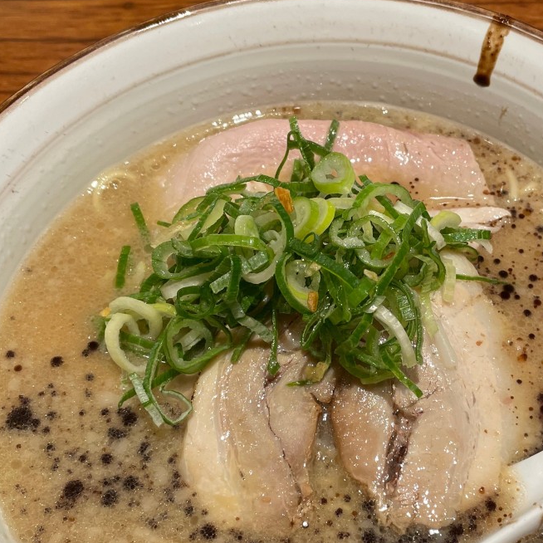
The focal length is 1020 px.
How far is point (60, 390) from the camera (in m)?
0.25
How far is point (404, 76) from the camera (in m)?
0.29
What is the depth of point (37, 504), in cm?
23.7
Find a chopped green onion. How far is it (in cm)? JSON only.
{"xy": [286, 276], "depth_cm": 23.5}
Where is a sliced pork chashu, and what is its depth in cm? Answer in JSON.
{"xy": [355, 139], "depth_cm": 28.1}
